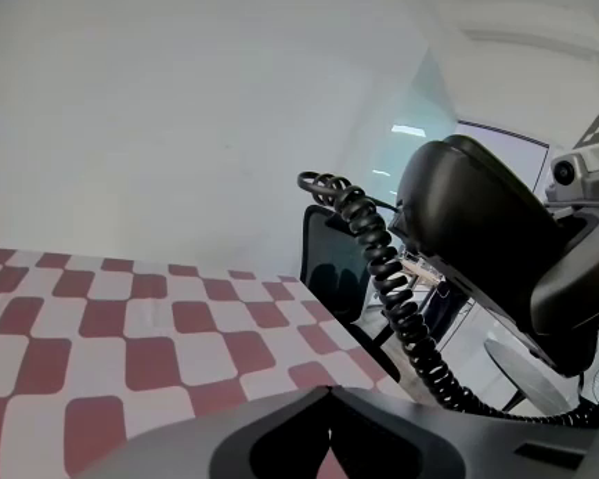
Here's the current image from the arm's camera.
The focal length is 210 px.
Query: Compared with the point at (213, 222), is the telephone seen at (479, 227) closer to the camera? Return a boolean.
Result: True
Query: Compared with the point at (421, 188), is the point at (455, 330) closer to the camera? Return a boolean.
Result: False
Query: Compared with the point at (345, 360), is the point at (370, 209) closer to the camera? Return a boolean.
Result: True
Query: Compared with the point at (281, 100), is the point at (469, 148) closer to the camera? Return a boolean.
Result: True
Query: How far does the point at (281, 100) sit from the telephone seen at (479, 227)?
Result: Best guess: 1123 millimeters.
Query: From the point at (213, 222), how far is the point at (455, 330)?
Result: About 2227 millimeters apart.
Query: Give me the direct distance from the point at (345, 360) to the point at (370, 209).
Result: Straight line: 338 millimeters.
